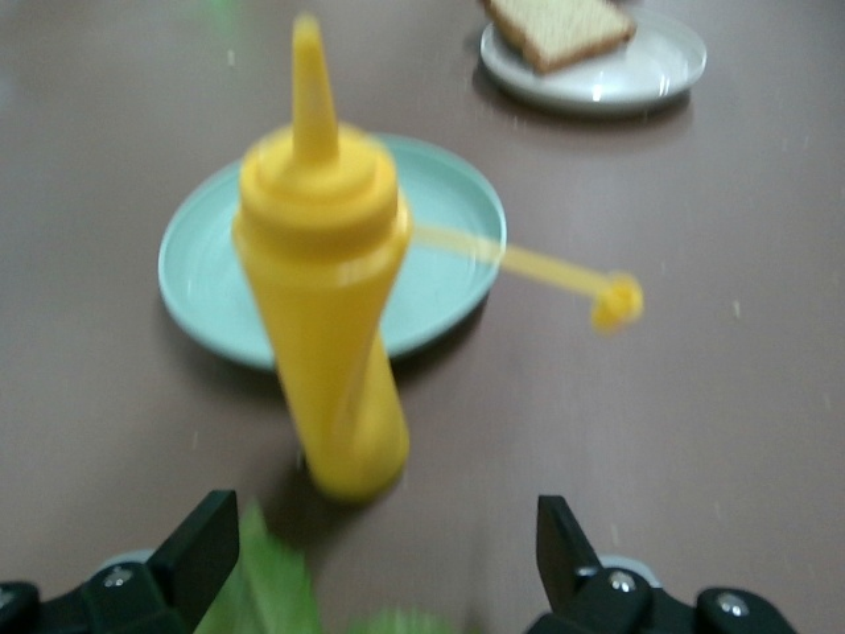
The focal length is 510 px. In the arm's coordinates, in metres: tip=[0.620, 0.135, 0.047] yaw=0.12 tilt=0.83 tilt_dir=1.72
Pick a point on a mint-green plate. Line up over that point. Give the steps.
Mint-green plate: at (441, 284)
Where the gripper would land: (402, 551)
Offset right in the picture ~ 0.020 m
Offset up in the picture ~ 0.138 m
Picture right, in the arm's axes = (cos(yaw), sin(yaw)) = (cos(0.12), sin(0.12)) = (0.993, 0.120)
Picture up, in the arm's axes = (-sin(yaw), cos(yaw)) = (-0.120, 0.993)
Move = offset right * picture right + offset up * picture up = 0.020 * (0.993, 0.120) + 0.138 * (-0.120, 0.993) = (0.003, 0.139) m
New position = tip + move = (0.620, 0.135) + (0.003, 0.139) = (0.623, 0.274) m
Length of the move = sqrt(0.003**2 + 0.139**2) = 0.139 m
Already lined up (within 0.02 m)? 0.139 >= 0.02, so no
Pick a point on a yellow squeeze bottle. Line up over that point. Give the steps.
Yellow squeeze bottle: at (321, 225)
Where the gripper would land: (402, 551)
Offset right in the picture ~ -0.008 m
Offset up in the picture ~ 0.024 m
Picture right, in the arm's axes = (cos(yaw), sin(yaw)) = (cos(0.12), sin(0.12)) = (0.993, 0.120)
Picture up, in the arm's axes = (-sin(yaw), cos(yaw)) = (-0.120, 0.993)
Move = offset right * picture right + offset up * picture up = -0.008 * (0.993, 0.120) + 0.024 * (-0.120, 0.993) = (-0.011, 0.023) m
New position = tip + move = (0.620, 0.135) + (-0.011, 0.023) = (0.609, 0.158) m
Length of the move = sqrt((-0.011)**2 + 0.023**2) = 0.025 m
Already lined up (within 0.02 m)? 0.025 >= 0.02, so no
